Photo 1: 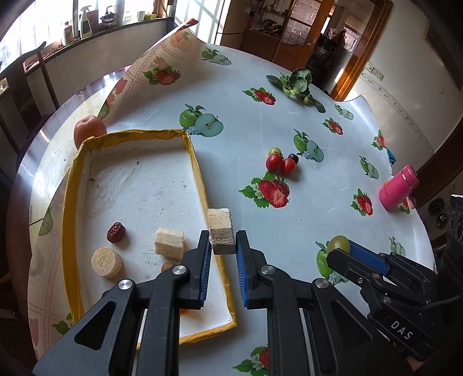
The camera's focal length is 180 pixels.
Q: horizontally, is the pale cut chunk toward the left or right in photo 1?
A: left
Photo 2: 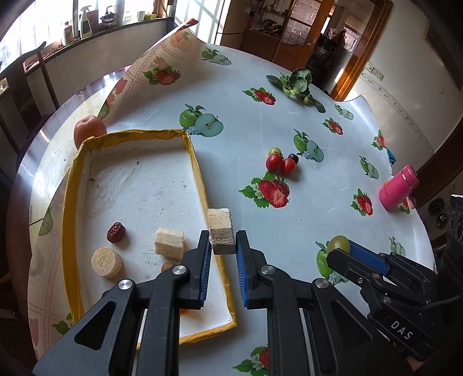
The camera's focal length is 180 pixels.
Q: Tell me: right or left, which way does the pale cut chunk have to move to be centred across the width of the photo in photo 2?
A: right
